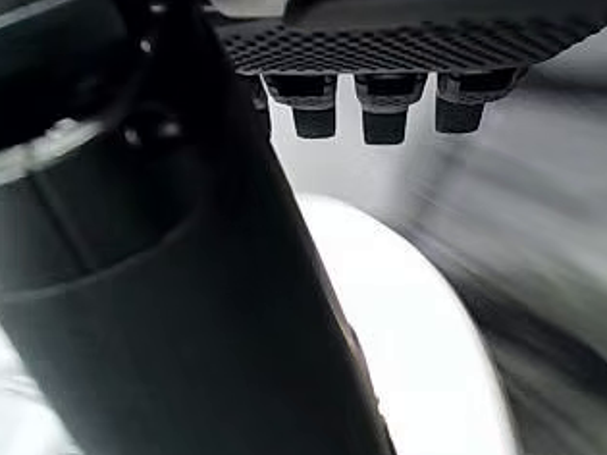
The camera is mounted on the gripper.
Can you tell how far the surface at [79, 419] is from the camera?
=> 5.8 cm
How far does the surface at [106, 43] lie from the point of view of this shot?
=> 4.9 cm
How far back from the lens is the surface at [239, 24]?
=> 6.3 cm
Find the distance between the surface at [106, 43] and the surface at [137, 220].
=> 1.5 cm
